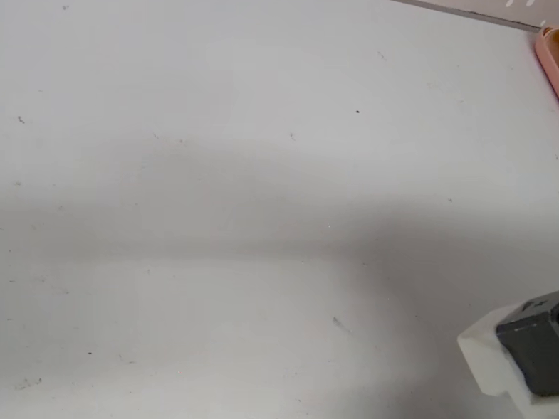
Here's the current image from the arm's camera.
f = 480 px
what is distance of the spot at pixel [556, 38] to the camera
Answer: Approx. 60.7 cm.
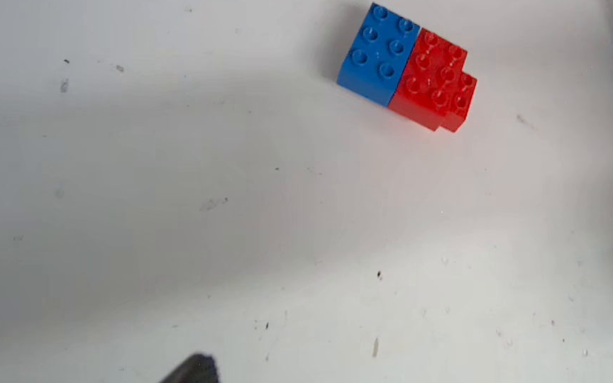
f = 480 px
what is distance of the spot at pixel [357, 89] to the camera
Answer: Approx. 29.0 cm.
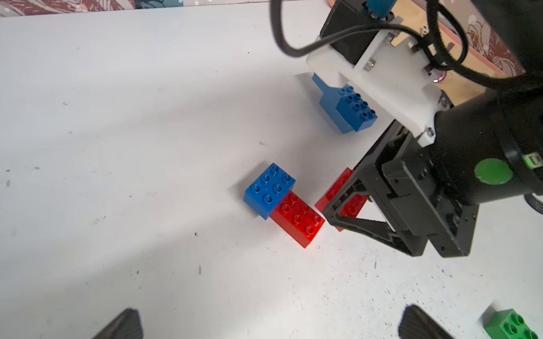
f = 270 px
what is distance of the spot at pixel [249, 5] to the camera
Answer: Approx. 54.3 cm.
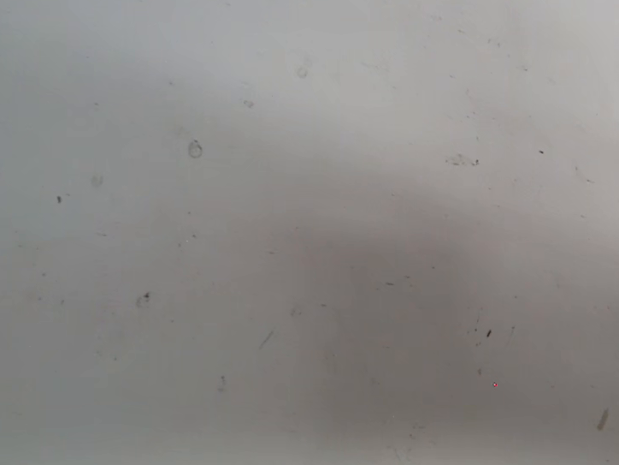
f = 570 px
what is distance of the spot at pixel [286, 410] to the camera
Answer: Approx. 19.4 cm.
